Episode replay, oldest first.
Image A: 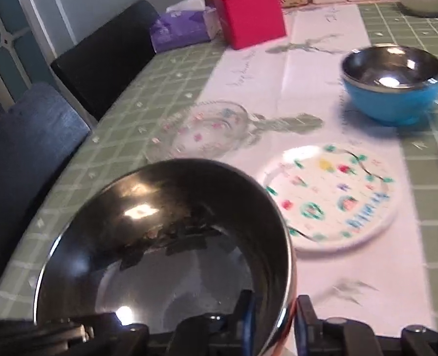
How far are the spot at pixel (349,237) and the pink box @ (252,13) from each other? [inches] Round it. 22 in
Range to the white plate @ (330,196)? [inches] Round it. 14 in
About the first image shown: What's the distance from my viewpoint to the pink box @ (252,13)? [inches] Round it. 27 in
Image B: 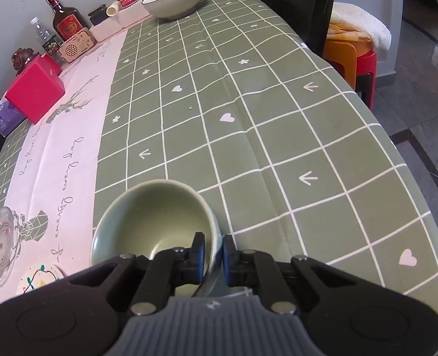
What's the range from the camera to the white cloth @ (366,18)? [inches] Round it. 19 in
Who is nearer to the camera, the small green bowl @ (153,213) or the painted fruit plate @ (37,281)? The small green bowl
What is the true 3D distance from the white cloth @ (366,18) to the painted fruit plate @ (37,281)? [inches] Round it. 37 in
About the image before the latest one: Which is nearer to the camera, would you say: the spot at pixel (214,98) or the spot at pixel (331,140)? The spot at pixel (331,140)
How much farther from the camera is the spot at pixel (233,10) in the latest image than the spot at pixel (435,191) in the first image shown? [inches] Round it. 3 in
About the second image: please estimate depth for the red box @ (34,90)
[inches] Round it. 16 in
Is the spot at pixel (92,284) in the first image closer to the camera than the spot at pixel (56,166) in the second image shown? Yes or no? Yes
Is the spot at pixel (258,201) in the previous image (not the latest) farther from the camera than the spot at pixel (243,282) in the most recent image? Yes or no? Yes
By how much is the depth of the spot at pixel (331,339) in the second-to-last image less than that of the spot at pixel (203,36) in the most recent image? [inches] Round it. 11 in
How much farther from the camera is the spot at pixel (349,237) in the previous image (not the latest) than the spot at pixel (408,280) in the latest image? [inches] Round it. 7 in
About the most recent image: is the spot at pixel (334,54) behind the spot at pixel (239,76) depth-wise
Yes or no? Yes
